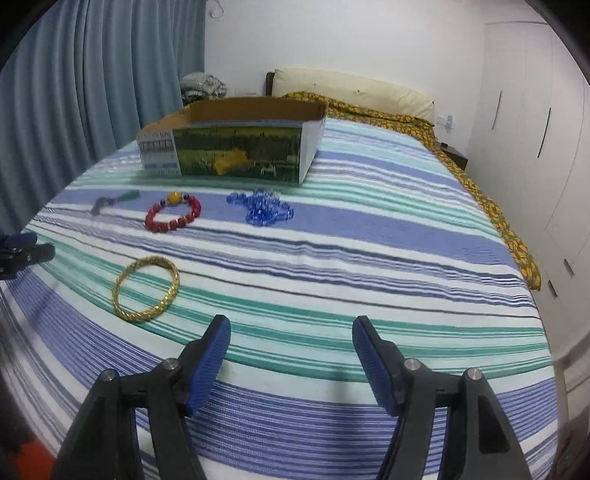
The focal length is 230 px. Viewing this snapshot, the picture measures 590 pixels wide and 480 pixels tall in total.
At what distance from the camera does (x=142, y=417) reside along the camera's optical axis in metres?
0.084

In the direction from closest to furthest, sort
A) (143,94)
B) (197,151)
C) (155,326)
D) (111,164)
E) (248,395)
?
(248,395), (155,326), (197,151), (111,164), (143,94)

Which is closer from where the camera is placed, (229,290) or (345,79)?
(229,290)

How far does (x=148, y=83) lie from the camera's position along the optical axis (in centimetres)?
120.1

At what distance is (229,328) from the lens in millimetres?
113

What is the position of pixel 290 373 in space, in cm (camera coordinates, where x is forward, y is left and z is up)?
(12.2, 0.2, -8.0)

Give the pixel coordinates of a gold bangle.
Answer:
(146, 288)

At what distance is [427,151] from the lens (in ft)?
1.720

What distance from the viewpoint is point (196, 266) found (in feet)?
0.600

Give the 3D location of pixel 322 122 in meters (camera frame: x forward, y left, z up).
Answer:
(0.284, -0.037, 0.161)

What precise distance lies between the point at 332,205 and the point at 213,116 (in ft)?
1.165

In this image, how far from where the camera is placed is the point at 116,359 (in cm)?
10.9

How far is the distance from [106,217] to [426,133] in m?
2.363

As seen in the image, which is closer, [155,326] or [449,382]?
[449,382]

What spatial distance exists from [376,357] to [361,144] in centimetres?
48.0

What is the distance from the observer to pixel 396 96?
5.865 ft

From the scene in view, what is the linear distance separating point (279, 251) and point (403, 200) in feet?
0.630

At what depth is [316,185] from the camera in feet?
0.984
